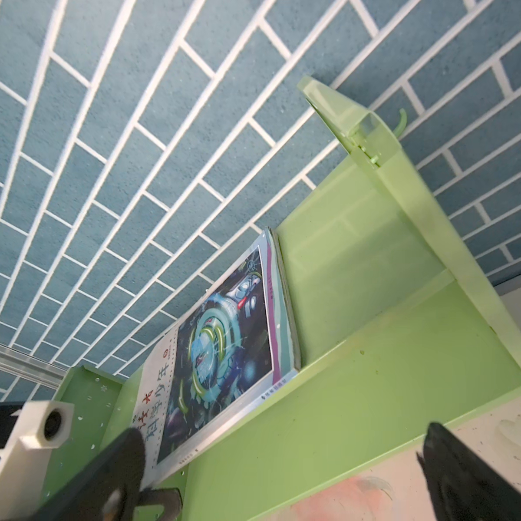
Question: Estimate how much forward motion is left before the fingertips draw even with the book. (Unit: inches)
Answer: roughly 5.7 inches

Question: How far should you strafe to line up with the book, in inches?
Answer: left: 1.8 inches

